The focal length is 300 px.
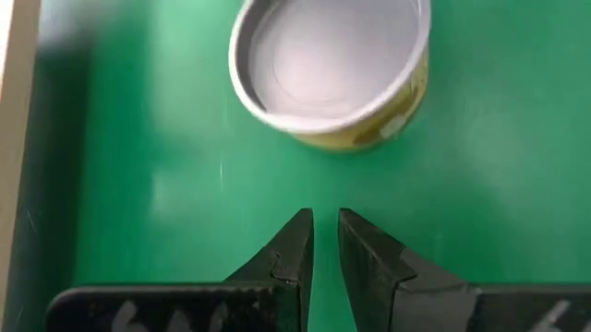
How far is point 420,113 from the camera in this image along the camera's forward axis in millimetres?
102

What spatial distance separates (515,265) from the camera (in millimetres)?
83

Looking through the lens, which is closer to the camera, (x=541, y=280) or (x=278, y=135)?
(x=541, y=280)

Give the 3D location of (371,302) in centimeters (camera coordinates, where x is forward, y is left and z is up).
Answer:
(7.1, -1.8, -3.2)

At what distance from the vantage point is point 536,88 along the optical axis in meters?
0.089

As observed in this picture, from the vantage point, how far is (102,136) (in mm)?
173

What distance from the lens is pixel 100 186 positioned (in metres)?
0.167

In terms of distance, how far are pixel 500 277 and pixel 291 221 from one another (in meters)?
0.063

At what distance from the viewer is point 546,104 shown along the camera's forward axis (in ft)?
0.286

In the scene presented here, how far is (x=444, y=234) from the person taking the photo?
0.306 feet

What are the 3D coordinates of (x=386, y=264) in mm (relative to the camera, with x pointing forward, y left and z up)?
(65, -19, -21)

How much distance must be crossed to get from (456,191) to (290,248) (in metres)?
0.057

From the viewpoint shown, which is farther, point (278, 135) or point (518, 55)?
point (278, 135)

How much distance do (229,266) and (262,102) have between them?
73 millimetres

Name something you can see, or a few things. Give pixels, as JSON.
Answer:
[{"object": "can", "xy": [330, 68]}]

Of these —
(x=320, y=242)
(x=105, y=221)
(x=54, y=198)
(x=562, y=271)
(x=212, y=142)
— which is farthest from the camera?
(x=54, y=198)

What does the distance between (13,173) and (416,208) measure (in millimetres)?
183

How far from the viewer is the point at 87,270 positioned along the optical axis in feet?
0.527
